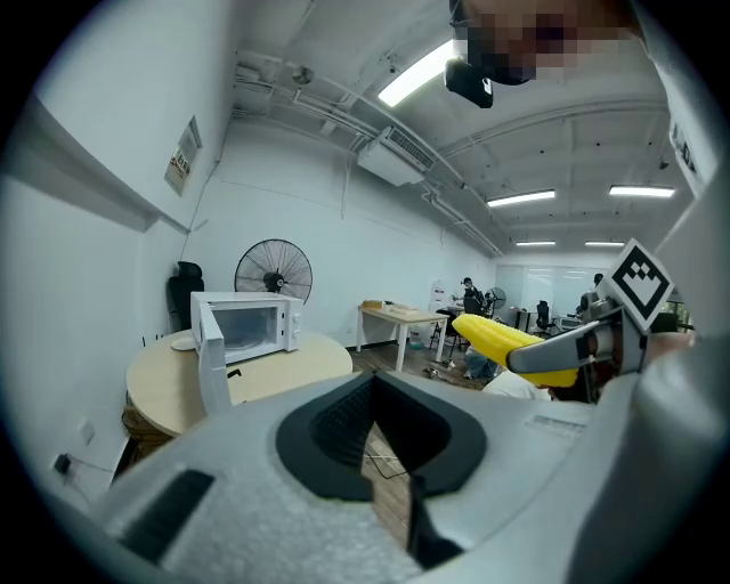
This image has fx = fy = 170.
As seen in the photo, which lies farther from the camera: the microwave at (246, 324) or the spot at pixel (254, 177)? Answer in a sentence. Of the microwave at (246, 324) and the spot at pixel (254, 177), the more distant from the viewpoint is the spot at pixel (254, 177).
How far into the scene is the spot at pixel (380, 291), counting from the camera? A rough figure will do. Answer in a sentence. In camera coordinates, the spot at pixel (380, 291) has a depth of 10 feet.
camera to the spot at pixel (446, 163) distance pls
A rough figure will do. Answer in a sentence. From where the picture was taken, the spot at pixel (446, 163) is about 7 feet away.
More than 1 foot between the camera and the corn at (502, 339)? Answer yes or no. no
